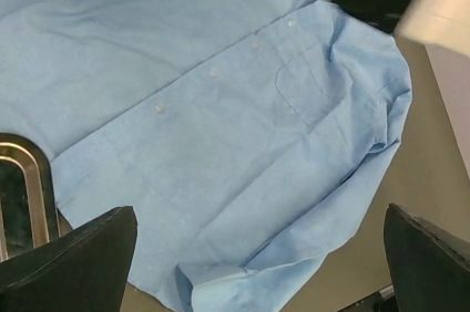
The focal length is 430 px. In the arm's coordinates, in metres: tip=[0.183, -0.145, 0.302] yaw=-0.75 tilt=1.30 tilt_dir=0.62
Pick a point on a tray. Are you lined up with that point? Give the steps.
Tray: pixel (32, 160)
Going straight down, the gripper lands at: (66, 280)
Offset right in the image: about -0.045 m
Offset up in the image: about 0.098 m
Image right, in the arm's axes = (cos(yaw), sin(yaw)) = (cos(-0.75), sin(-0.75)) = (0.732, -0.682)
Image up, in the arm's axes = (-sin(yaw), cos(yaw)) = (0.682, 0.732)
Move = offset right * image right + offset up * image up = -0.045 * (0.732, -0.682) + 0.098 * (0.682, 0.732) = (0.034, 0.102) m
New position = tip + move = (0.183, -0.145) + (0.034, 0.102) = (0.217, -0.043) m
Length of the move = sqrt(0.034^2 + 0.102^2) = 0.108 m
Lined up (within 0.02 m)? 0.108 >= 0.02, so no
